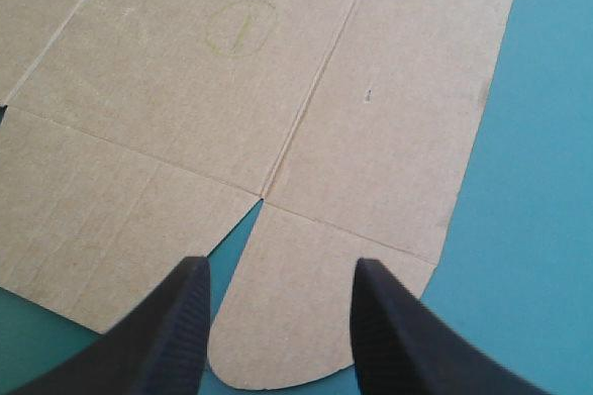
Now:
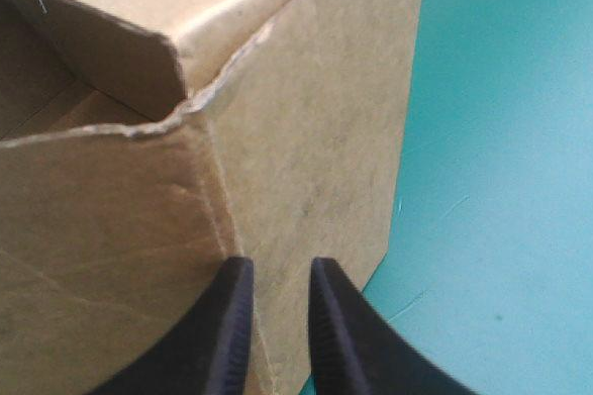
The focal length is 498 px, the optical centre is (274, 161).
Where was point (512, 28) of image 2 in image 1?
out of view
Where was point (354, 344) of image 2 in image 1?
on the gripper
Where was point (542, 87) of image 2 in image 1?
out of view
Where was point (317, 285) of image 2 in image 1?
on the gripper
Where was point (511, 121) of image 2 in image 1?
out of view
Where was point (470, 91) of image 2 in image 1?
out of view
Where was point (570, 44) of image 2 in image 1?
out of view
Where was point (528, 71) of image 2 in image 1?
out of view
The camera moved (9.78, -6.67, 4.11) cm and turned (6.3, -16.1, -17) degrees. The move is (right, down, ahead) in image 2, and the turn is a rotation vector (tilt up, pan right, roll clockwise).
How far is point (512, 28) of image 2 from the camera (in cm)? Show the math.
Match in image 1: out of view, so can't triangulate
Depth ≈ 34.4 cm
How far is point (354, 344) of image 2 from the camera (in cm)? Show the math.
Match in image 1: it moves with the camera, so can't triangulate
Depth ≈ 8.1 cm
